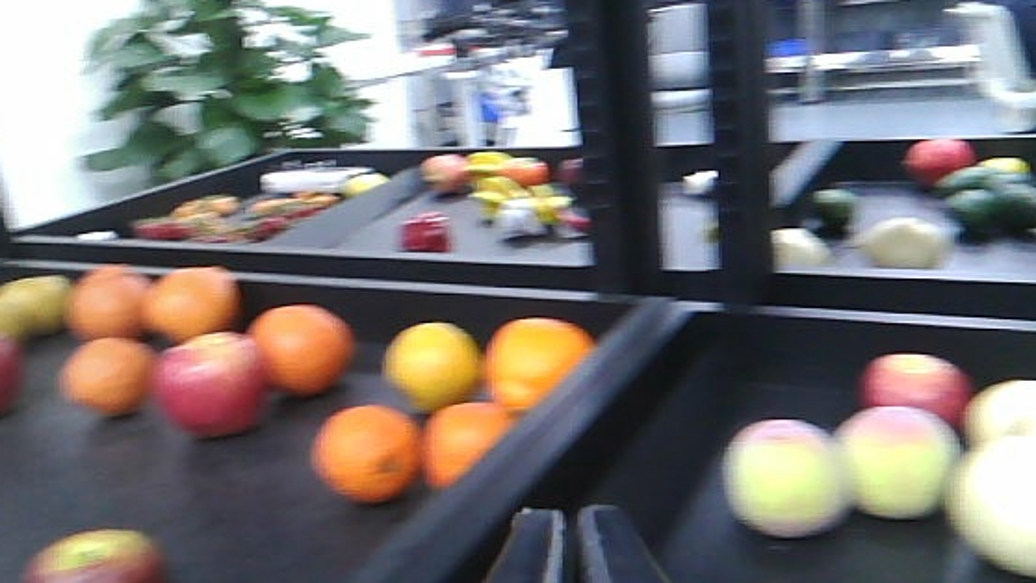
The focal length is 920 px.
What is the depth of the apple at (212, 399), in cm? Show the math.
Physical size ≈ 9.1 cm
Endpoints: (202, 336), (218, 435)
Size in the image = sqrt((218 - 202)^2 + (435 - 336)^2) = 100 px
Depth = focal length * physical size / size in the image = 920 * 9.1 / 100 = 83.7 cm
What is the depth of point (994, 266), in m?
1.08
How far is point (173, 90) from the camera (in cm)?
266.8
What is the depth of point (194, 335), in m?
1.04
